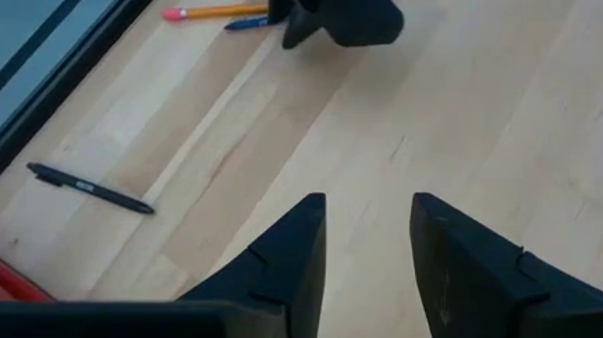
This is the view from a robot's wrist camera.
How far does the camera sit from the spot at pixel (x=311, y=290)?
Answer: About 86 millimeters.
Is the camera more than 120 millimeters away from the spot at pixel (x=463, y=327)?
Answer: No.
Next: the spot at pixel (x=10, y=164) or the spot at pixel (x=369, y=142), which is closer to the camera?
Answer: The spot at pixel (x=369, y=142).
